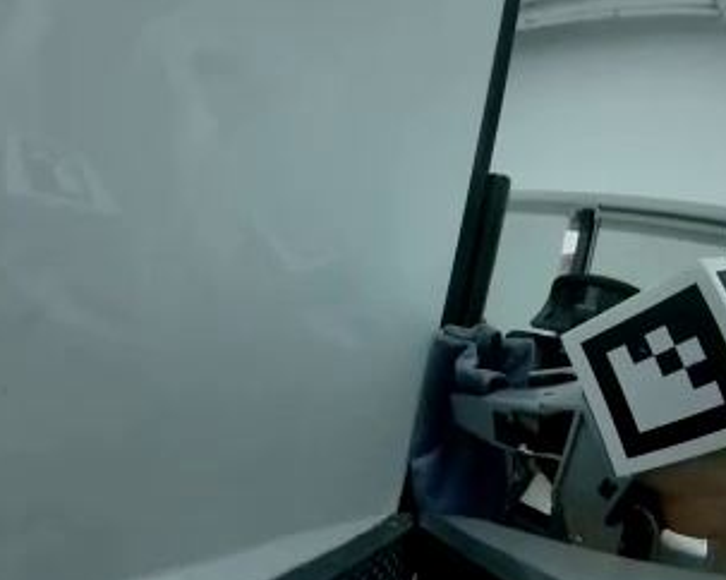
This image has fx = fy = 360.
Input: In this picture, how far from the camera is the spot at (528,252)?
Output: 2.02 m
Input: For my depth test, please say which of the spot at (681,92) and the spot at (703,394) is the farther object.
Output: the spot at (681,92)
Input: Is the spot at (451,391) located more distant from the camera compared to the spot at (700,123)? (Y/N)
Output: N
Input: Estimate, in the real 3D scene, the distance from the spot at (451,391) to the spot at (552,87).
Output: 2.36 m
